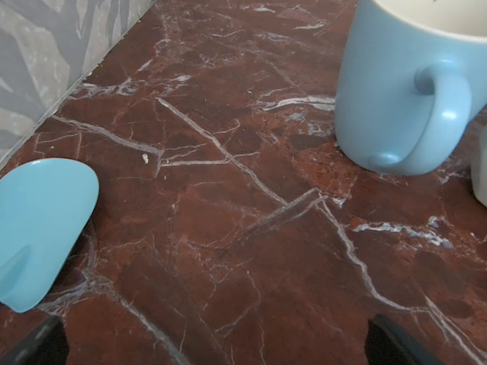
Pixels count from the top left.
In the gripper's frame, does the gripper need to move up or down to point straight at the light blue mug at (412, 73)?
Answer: Up.
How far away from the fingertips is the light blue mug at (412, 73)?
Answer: 13.8 centimeters.
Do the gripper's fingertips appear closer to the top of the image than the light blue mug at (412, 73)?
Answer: No.
